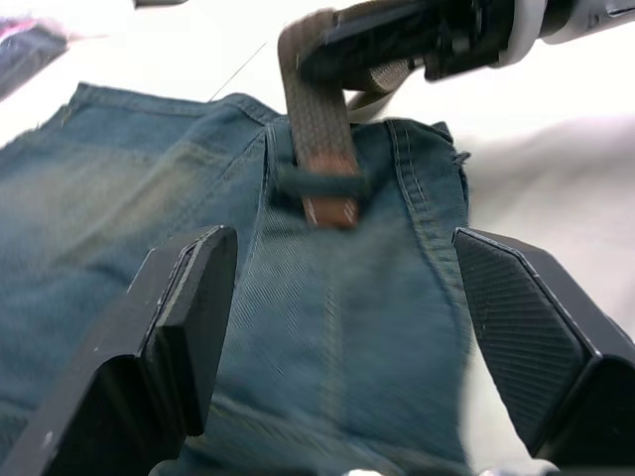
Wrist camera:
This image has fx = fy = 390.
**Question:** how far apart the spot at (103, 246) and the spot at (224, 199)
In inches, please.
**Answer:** That's roughly 2.7 in.

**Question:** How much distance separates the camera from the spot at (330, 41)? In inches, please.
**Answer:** I'd estimate 7.9 in.

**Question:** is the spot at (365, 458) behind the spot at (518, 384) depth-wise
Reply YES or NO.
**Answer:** YES

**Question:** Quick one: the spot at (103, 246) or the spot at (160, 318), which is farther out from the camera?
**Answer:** It would be the spot at (103, 246).

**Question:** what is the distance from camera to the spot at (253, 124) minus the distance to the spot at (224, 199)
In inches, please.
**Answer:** Close to 2.3 in.

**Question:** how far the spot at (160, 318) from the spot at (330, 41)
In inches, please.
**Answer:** It comes to 7.3 in.

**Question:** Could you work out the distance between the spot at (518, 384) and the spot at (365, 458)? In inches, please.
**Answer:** I'd say 2.8 in.

